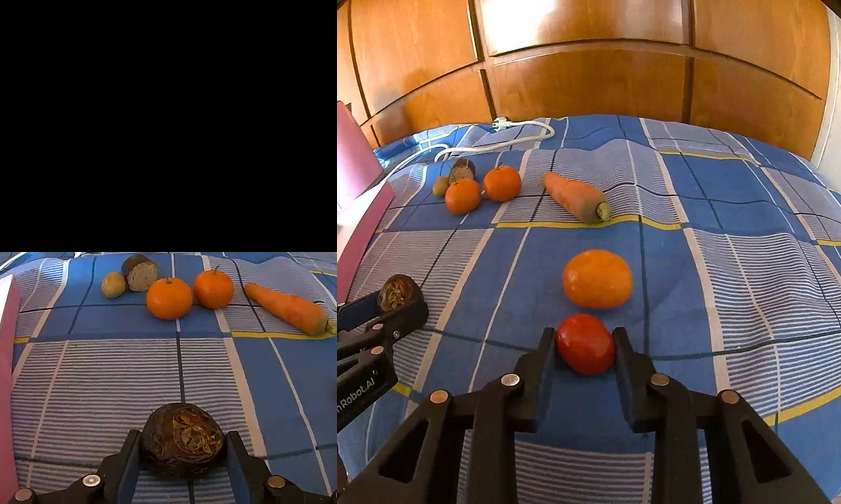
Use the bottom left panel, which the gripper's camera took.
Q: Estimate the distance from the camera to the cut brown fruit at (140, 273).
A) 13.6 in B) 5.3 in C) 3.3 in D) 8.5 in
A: D) 8.5 in
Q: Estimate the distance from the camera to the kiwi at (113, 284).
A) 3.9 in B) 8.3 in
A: B) 8.3 in
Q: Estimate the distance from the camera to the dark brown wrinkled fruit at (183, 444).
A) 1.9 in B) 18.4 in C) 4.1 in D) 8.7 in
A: C) 4.1 in
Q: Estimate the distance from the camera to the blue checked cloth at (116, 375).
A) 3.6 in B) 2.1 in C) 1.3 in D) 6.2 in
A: D) 6.2 in
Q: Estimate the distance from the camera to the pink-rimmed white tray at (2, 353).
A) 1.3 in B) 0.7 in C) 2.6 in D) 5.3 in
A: D) 5.3 in
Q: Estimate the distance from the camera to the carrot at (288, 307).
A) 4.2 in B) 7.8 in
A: B) 7.8 in
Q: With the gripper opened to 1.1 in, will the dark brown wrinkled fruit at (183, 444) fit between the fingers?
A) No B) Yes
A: A) No
